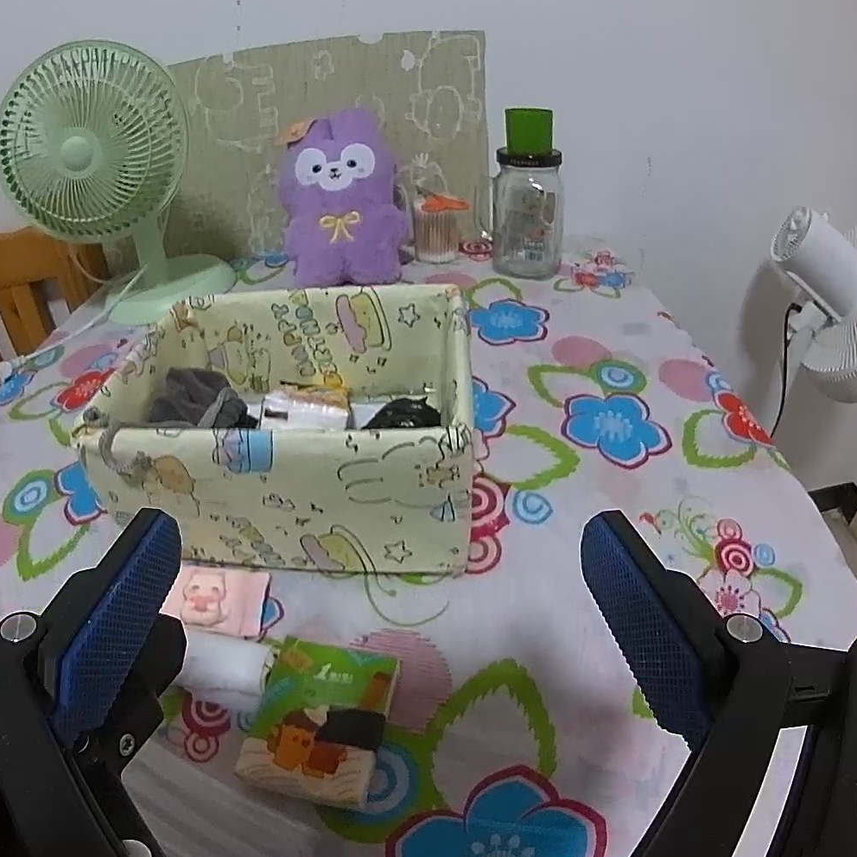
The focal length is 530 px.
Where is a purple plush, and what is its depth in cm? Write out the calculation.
Pixel: (341, 201)
Edges: (283, 206), (396, 192)
Span in the image = sqrt((396 - 283)**2 + (206 - 192)**2) = 114 px
Real span ~ 12.9 cm
Depth = focal length * real span / span in the image = 530 * 12.9 / 114 = 60.0 cm
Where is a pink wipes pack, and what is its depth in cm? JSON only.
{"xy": [216, 603], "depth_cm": 24.8}
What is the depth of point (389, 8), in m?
0.537
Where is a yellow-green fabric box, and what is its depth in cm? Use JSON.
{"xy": [298, 495], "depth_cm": 23.1}
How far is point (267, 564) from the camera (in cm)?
26.6
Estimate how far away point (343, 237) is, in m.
0.558
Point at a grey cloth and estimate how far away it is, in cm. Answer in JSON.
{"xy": [194, 396], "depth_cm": 30.1}
